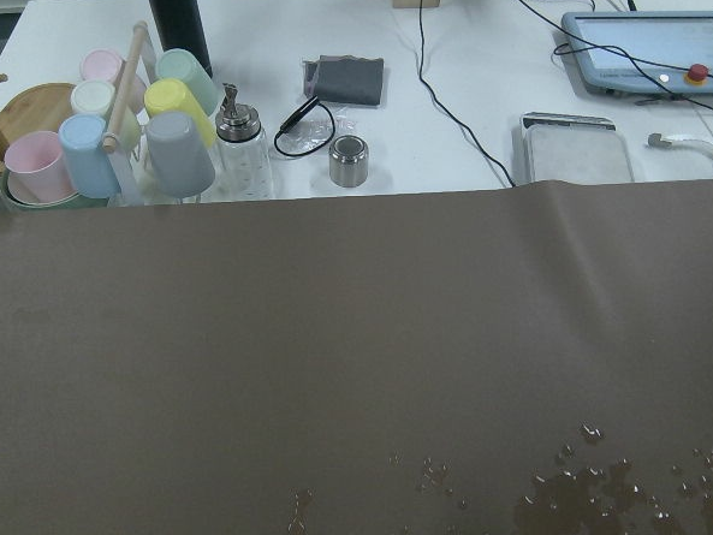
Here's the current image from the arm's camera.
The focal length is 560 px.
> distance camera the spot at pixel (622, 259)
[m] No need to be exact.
It's about 0.61 meters away.
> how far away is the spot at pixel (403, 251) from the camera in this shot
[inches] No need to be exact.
About 24 inches from the camera.
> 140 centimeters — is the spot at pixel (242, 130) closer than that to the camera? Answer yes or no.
yes
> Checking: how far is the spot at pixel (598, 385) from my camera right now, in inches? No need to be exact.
Its depth is about 20 inches.
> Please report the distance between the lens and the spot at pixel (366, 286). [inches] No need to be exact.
Somewhere near 23 inches.
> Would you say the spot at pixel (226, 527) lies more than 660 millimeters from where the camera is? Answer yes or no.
no
